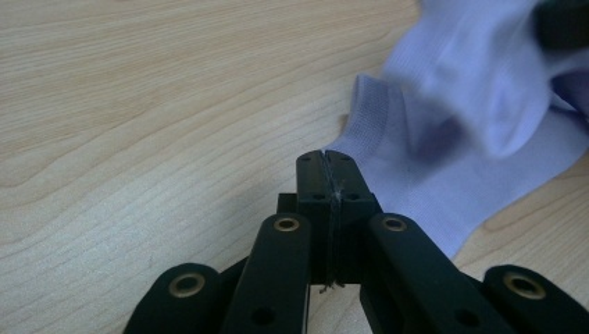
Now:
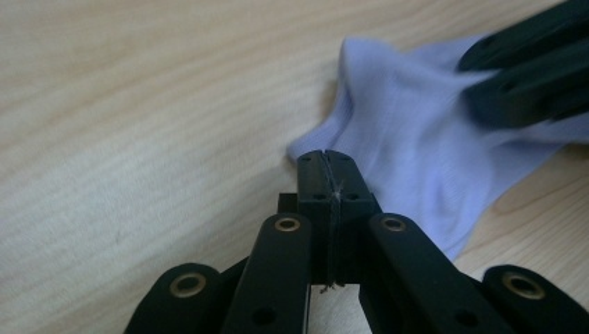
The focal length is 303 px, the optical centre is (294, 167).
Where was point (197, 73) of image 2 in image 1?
[214, 117]
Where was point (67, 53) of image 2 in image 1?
[105, 106]
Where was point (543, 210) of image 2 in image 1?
[531, 226]
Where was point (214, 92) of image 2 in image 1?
[229, 133]
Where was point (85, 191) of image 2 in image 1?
[122, 223]
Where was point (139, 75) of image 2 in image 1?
[165, 122]
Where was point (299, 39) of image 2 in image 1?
[301, 83]
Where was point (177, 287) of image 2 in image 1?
on the gripper
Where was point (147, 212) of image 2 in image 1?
[175, 240]
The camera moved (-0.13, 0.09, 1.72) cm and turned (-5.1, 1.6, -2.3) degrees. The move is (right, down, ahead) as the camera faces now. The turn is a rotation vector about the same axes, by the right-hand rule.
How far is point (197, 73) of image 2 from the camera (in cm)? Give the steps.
Same point in image 1: (214, 117)
Lens distortion: small
Without the rotation = (214, 117) rotated by (5.1, -1.6, 2.3) degrees = (206, 85)
Disparity in y = 85 - 73 = 12 px
Pixels from centre = 85 - 167 = -82 px
Depth = (focal length * move down - pixels from centre * move ahead) / disparity = (303 * 0.09 - (-82) * 1.72) / 12 = (27.27 - (-141.04)) / 12 = 168.31 / 12 = 14.0 cm
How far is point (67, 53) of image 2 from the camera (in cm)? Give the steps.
Same point in image 1: (105, 106)
Lens distortion: small
Without the rotation = (105, 106) rotated by (5.1, -1.6, 2.3) degrees = (92, 68)
Disparity in x = 92 - 67 = 25 px
Pixels from centre = 92 - 294 = -202 px
Depth = (focal length * move right - pixels from centre * move ahead) / disparity = (303 * (-0.13) - (-202) * 1.72) / 25 = (-39.39 - (-347.44)) / 25 = 308.05 / 25 = 12.3 cm
